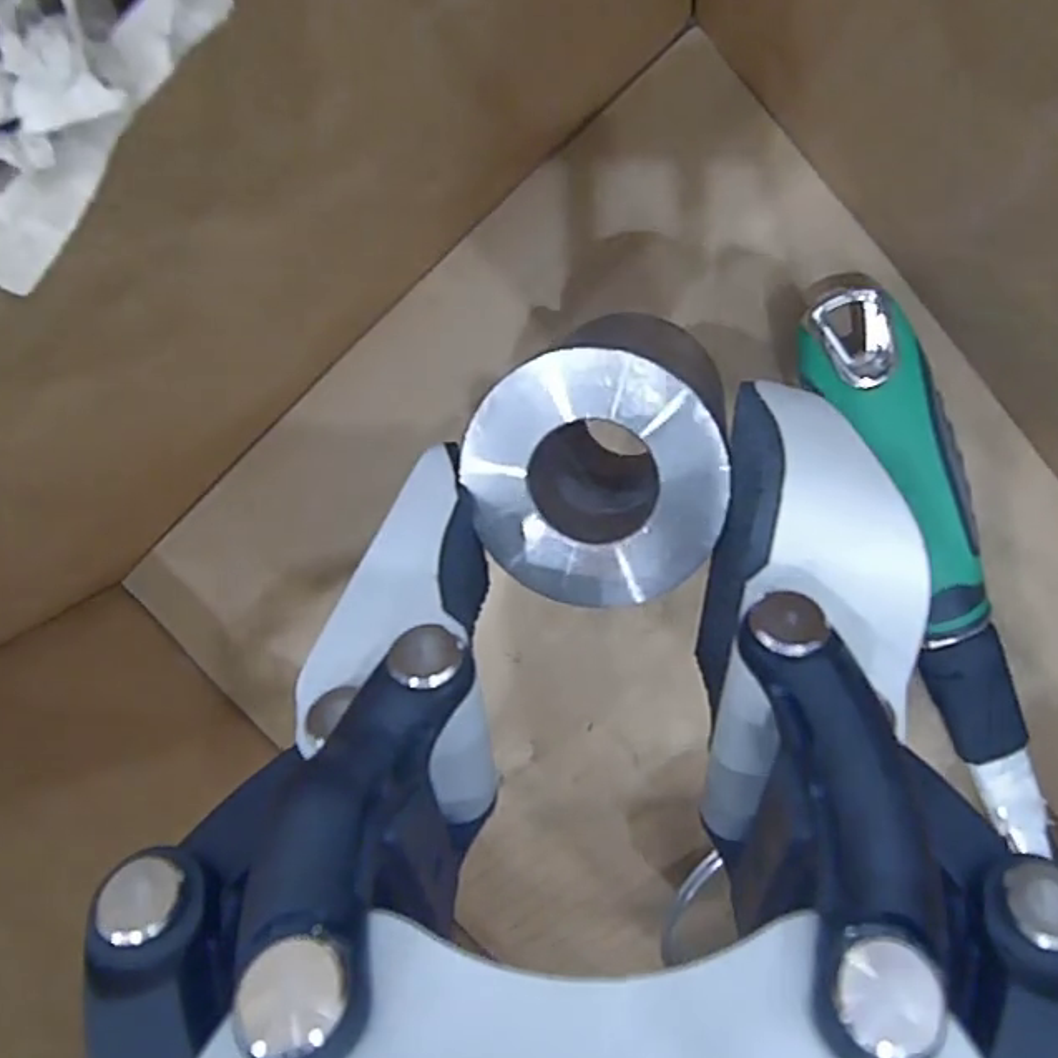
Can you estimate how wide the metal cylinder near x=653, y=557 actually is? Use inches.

1.4 inches

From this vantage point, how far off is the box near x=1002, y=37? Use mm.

84 millimeters

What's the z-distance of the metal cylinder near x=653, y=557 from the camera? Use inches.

4.4 inches

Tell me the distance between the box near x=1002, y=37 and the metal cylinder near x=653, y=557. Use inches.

3.0 inches

